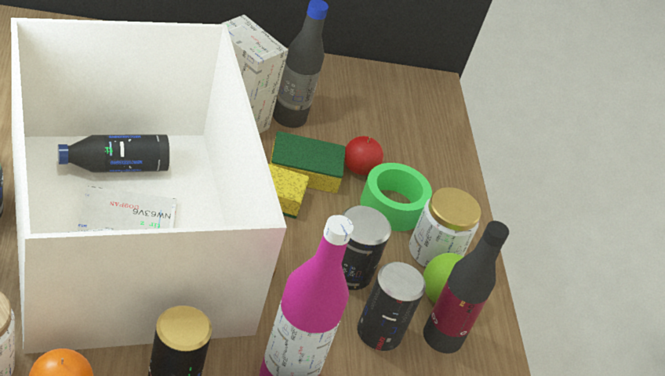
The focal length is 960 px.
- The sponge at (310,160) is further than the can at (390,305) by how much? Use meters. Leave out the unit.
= 0.25
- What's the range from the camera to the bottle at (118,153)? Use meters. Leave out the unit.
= 1.42
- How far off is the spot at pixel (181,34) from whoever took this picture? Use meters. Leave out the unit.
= 1.40
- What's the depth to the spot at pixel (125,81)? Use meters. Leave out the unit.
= 1.44
